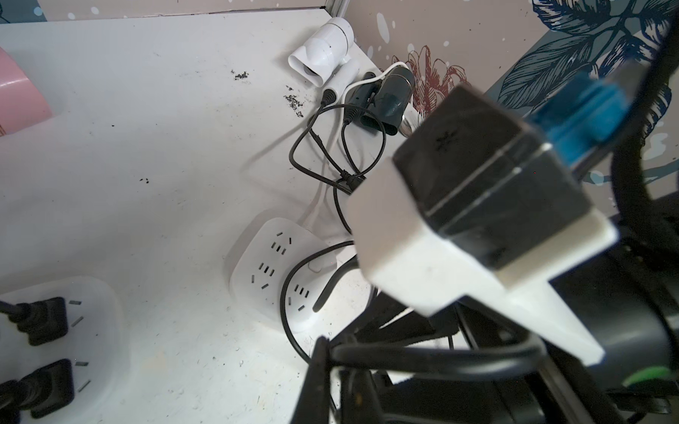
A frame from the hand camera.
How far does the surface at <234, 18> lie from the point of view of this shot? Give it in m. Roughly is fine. 0.46 m
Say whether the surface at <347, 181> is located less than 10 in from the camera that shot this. no
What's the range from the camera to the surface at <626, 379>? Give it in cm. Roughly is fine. 10 cm
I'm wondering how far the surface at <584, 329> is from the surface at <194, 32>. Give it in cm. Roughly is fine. 54 cm
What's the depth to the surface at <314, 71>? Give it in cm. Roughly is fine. 42 cm
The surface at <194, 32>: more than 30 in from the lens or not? no
